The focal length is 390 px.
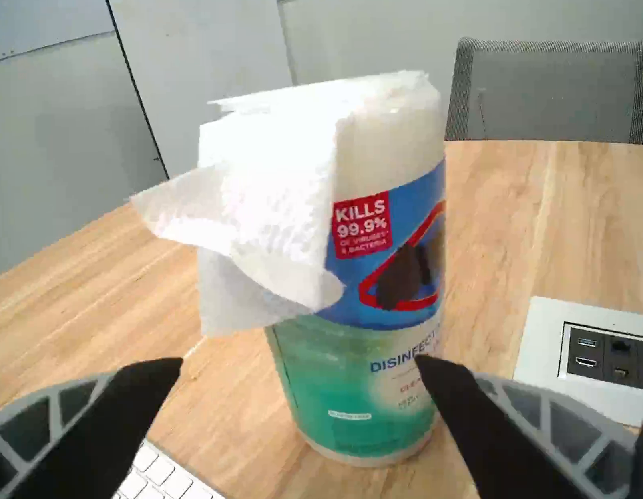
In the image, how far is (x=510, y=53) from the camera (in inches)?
32.85

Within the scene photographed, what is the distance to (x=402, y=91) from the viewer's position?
0.475ft

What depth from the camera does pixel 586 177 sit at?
54.5cm

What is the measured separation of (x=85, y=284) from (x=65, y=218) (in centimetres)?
153.5

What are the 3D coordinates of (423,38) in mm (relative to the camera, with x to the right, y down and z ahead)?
(593, -1215, 2193)

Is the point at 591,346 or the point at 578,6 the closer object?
the point at 591,346

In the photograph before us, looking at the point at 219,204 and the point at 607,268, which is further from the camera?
the point at 607,268

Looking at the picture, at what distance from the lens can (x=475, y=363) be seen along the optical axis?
297mm

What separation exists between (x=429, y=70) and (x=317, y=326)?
2444mm

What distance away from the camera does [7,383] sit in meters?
0.351

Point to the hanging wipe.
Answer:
[262,227]

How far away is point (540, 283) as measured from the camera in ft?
1.198

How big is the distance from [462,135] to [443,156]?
893 millimetres

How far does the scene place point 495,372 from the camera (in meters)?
0.287

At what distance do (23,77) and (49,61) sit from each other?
0.148 m

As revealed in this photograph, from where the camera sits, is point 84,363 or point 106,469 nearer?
point 106,469

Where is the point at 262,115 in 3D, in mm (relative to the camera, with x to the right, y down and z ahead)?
(-21, -49, 140)

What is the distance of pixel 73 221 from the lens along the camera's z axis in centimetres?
177.6
